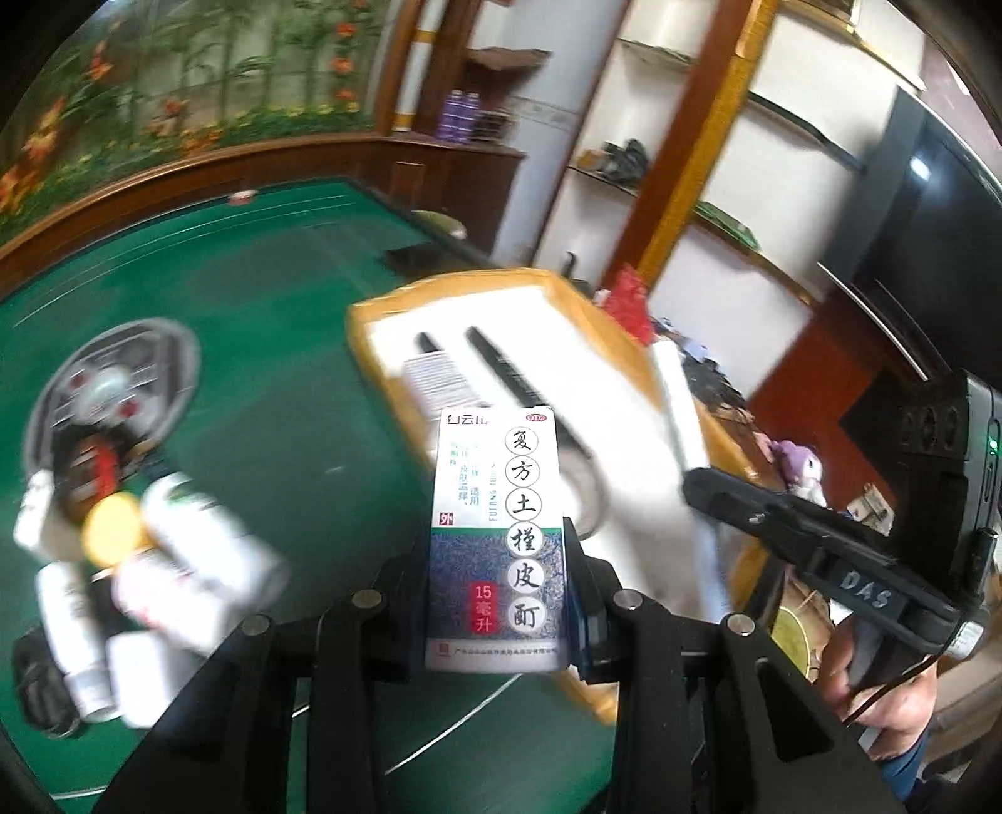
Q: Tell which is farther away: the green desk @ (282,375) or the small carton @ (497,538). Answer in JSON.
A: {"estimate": "green desk"}
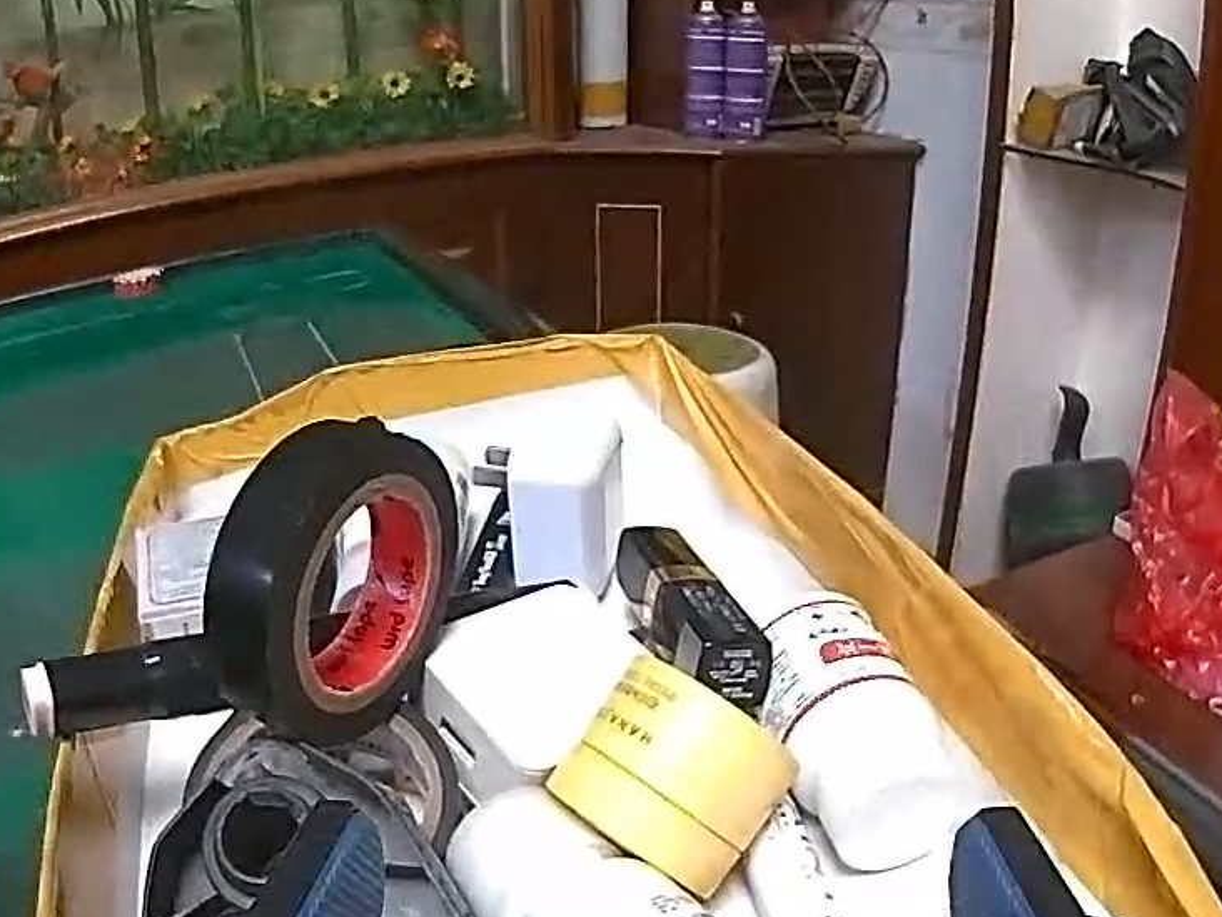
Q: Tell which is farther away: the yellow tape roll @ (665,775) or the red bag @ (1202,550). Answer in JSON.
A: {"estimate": "red bag"}
